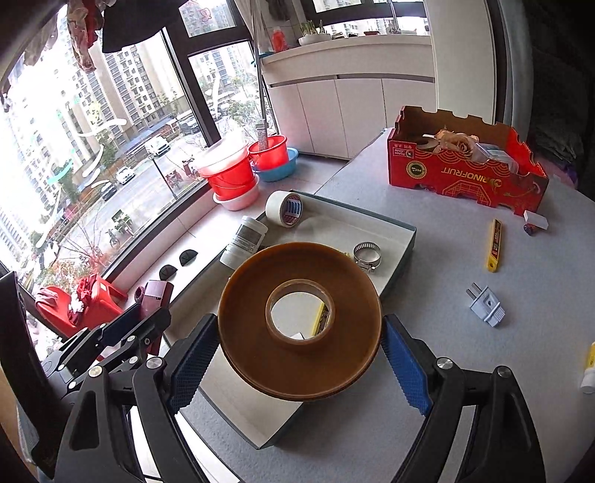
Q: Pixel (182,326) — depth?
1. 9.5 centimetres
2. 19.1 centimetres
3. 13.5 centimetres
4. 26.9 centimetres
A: 4
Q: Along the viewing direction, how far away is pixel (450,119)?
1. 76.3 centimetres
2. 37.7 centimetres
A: 2
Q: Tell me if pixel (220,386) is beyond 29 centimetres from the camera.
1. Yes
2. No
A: 2
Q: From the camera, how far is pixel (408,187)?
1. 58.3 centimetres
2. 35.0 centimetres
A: 2
